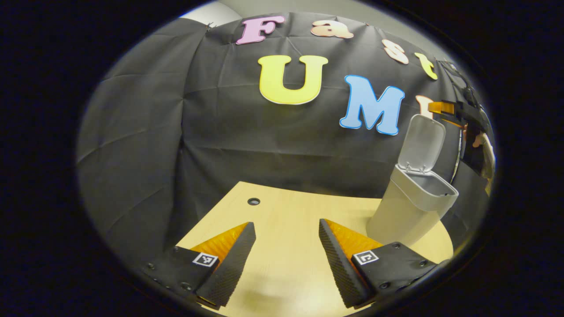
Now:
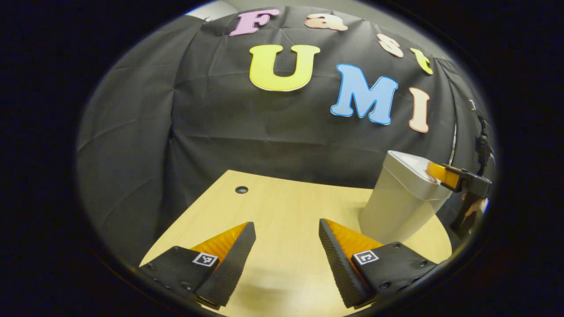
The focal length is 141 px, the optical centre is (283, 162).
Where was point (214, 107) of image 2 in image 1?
[225, 119]
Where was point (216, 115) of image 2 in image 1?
[227, 127]
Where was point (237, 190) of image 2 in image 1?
[249, 202]
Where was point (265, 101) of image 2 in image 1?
[275, 113]
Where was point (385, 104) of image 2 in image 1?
[392, 115]
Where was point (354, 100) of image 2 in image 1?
[362, 112]
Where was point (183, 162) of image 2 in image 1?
[194, 171]
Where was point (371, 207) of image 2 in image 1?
[378, 216]
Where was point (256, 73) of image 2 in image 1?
[266, 86]
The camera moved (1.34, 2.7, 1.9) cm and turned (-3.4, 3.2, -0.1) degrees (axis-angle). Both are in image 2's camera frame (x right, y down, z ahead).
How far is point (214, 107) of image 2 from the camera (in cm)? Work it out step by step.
Same point in image 1: (225, 119)
Lens distortion: too large to triangulate
Depth by eye ≈ 63.8 cm
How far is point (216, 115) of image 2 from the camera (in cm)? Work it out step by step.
Same point in image 1: (227, 127)
Lens distortion: too large to triangulate
Depth by eye ≈ 65.5 cm
